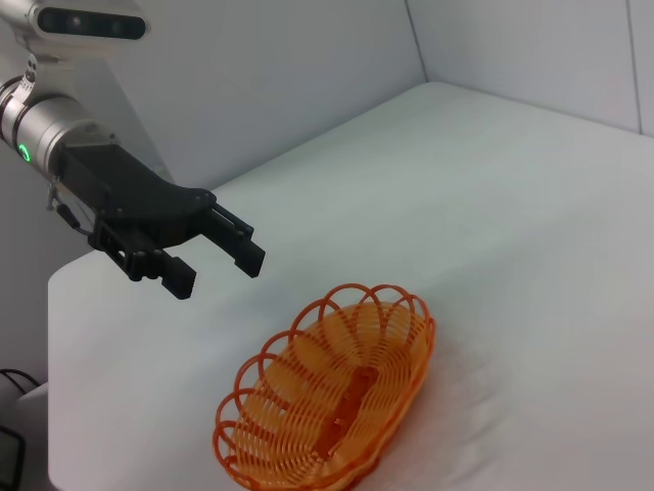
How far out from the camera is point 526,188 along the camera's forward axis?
61.1 centimetres

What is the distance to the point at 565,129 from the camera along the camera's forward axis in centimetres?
68.0

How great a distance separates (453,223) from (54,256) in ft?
2.760

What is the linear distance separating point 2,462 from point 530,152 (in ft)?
2.649

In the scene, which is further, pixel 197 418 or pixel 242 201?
pixel 242 201

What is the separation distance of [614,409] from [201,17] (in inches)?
26.52

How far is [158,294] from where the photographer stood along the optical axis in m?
0.702

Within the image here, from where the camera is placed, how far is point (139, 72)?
31.68 inches

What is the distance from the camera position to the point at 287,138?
3.011 ft

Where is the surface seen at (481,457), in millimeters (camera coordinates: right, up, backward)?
(90, -128, -380)

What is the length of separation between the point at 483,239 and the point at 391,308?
0.450ft

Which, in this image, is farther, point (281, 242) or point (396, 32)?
point (396, 32)

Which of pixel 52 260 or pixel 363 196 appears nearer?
pixel 363 196

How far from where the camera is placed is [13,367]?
1.141 metres

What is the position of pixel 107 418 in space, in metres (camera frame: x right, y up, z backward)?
(-0.197, -0.150, -0.545)

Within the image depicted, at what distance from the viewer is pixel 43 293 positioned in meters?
1.180

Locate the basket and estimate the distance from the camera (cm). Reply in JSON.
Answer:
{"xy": [332, 402], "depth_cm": 45.2}

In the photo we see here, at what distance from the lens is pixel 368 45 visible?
902 millimetres
